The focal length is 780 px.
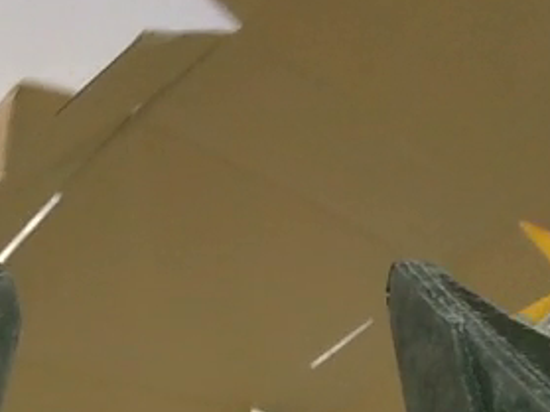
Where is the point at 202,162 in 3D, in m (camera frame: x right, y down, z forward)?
(-0.031, -0.019, 0.329)

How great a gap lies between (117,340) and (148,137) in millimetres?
133

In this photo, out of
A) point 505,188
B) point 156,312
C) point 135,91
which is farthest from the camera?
point 505,188

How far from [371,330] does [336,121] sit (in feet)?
0.629

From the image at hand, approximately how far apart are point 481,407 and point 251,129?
0.781 ft

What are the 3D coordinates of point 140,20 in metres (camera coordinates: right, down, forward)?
(-0.131, -0.181, 0.744)

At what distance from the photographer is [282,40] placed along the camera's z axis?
30.1 centimetres

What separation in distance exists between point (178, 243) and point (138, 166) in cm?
5.7

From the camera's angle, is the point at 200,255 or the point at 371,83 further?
the point at 200,255

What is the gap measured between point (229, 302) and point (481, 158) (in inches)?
6.01

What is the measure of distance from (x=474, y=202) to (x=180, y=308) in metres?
0.171

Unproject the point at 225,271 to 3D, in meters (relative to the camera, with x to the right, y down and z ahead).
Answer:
(-0.025, 0.032, 0.390)

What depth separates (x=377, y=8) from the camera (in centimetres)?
30.9

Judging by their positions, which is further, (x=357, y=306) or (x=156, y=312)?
(x=357, y=306)

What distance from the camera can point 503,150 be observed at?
1.351 ft

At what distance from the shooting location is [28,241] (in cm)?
31.0

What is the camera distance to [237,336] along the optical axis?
0.439 metres

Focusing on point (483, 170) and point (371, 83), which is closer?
point (371, 83)

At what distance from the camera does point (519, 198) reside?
1.463 ft

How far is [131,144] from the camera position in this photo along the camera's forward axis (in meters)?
0.305

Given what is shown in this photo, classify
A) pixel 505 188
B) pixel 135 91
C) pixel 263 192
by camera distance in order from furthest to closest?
pixel 505 188, pixel 263 192, pixel 135 91

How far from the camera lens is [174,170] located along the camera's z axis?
32.5 cm

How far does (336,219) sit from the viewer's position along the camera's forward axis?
39.6cm
